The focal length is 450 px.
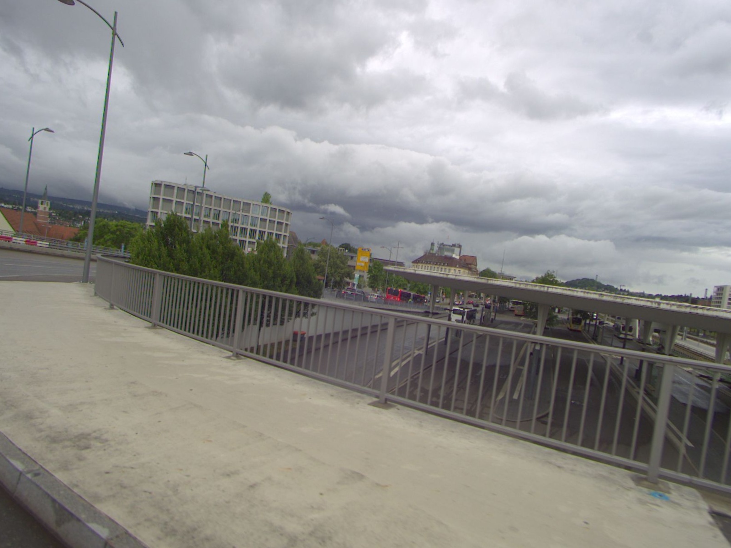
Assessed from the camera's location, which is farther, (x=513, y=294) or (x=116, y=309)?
(x=513, y=294)

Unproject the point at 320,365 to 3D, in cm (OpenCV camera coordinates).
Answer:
(-330, 656, 3335)

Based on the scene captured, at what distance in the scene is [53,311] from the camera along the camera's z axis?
28.6ft

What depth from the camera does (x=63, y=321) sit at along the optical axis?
7771 millimetres

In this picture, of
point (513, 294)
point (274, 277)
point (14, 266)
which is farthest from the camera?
point (274, 277)

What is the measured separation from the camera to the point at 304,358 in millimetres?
35091

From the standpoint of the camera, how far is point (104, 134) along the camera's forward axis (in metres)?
14.9

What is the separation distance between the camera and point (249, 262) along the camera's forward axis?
3090cm

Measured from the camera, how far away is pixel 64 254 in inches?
1418

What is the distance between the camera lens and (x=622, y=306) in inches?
854

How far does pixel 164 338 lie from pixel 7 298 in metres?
5.34

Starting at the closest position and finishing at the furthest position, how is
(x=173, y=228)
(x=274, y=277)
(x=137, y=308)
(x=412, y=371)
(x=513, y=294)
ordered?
(x=137, y=308)
(x=173, y=228)
(x=513, y=294)
(x=274, y=277)
(x=412, y=371)

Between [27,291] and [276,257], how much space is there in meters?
19.8

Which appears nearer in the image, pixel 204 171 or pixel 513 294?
pixel 513 294

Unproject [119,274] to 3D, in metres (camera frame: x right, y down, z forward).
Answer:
(-5.08, 0.02, 9.39)

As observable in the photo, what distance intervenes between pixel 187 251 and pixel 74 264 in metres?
15.4

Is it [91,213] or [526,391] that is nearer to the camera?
[91,213]

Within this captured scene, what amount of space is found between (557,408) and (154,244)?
26.9m

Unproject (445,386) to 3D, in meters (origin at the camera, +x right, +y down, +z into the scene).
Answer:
(5.88, 7.94, 32.74)

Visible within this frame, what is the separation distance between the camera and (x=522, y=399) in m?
31.0

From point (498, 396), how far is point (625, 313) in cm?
1165

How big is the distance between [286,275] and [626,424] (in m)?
24.4

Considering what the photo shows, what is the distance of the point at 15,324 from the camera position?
7115 mm
